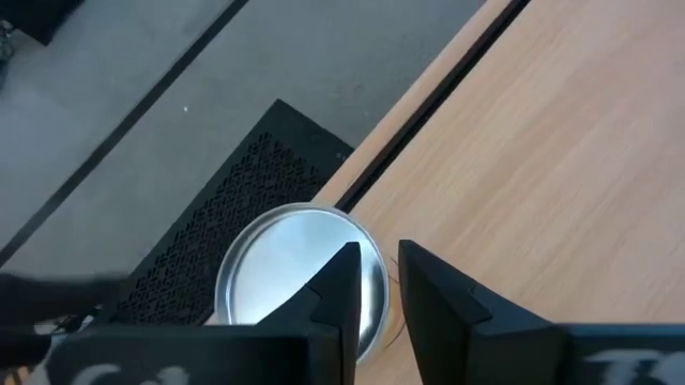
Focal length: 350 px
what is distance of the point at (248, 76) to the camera About 1.26 meters.
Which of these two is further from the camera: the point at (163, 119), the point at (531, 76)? The point at (163, 119).
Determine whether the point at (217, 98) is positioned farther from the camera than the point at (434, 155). Yes.
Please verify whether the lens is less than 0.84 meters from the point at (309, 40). No.
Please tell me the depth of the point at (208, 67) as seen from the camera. About 1.34 meters.
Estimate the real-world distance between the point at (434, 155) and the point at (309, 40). About 1.13 meters.
